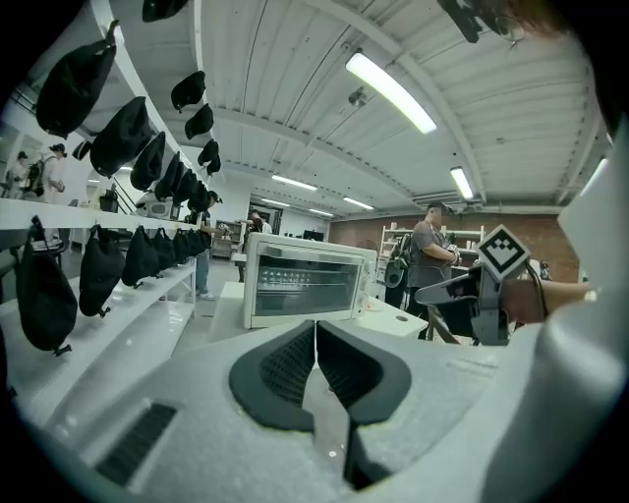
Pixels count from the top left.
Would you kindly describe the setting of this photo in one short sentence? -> It is a large indoor workspace with a white ribbed ceiling and long bright lights.
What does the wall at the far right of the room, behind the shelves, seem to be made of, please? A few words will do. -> Reddish-brown brick
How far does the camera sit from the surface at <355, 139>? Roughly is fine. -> 7 ft
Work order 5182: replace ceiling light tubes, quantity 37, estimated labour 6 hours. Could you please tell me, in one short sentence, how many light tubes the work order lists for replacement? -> The work order lists 37 light tubes for replacement.
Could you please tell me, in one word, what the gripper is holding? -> Nothing
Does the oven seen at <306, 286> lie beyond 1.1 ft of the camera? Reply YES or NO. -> YES
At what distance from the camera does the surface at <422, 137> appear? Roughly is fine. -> 6 ft
